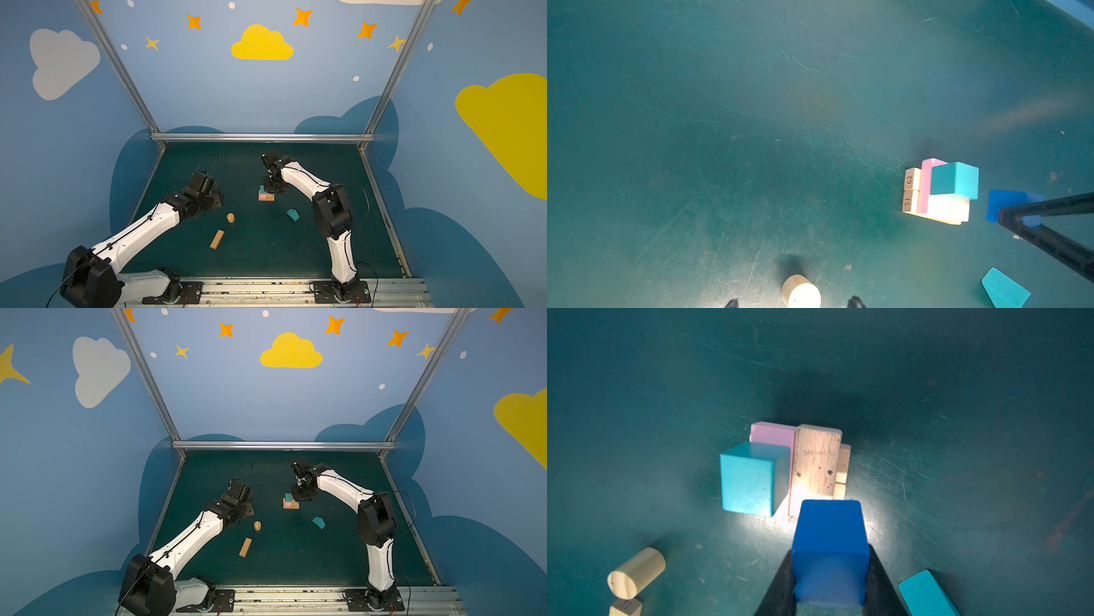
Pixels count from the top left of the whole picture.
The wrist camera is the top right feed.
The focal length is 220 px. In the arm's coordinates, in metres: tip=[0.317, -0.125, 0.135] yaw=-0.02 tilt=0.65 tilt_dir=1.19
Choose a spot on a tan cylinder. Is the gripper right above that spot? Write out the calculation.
Tan cylinder: at (801, 297)
Where the gripper would land: (758, 253)
Offset right in the image ≈ 0.035 m
Offset up in the image ≈ -0.032 m
Image right, in the arm's axes = (cos(yaw), sin(yaw)) = (cos(-0.02), sin(-0.02)) = (1.000, -0.020)
Image up, in the arm's axes = (-sin(yaw), cos(yaw)) = (0.020, 1.000)
Move = offset right × image right + offset up × image up = 0.035 × (1.000, -0.020) + (-0.032) × (0.020, 1.000) = (0.034, -0.033) m
New position = tip + move = (0.317, -0.125) + (0.034, -0.033) = (0.351, -0.158) m
Length of the move = √(0.034² + (-0.033)²) = 0.047 m
Lined up (within 0.02 m)? 0.047 ≥ 0.02, so no
